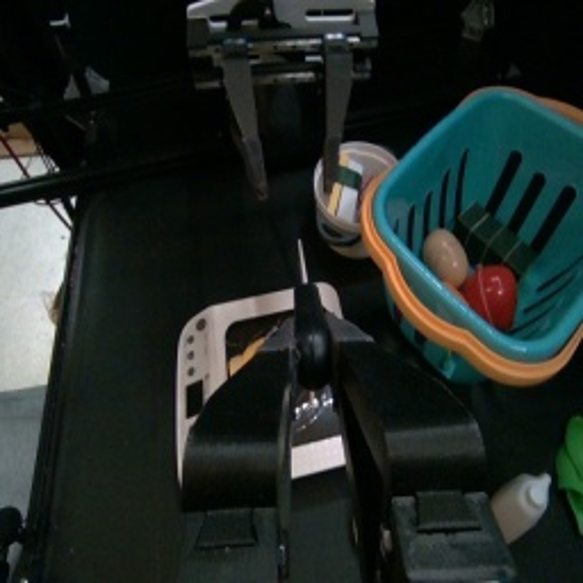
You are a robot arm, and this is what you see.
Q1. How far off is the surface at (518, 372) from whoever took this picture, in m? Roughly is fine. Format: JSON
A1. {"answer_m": 0.25}

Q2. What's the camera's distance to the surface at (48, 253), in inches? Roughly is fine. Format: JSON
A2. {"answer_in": 56}

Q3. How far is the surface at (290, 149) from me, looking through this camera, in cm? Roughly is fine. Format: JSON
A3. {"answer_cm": 52}

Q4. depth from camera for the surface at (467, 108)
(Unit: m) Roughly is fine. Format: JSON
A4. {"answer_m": 0.38}

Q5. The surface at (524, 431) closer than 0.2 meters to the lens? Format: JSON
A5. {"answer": false}

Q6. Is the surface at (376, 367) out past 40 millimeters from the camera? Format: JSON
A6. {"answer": true}

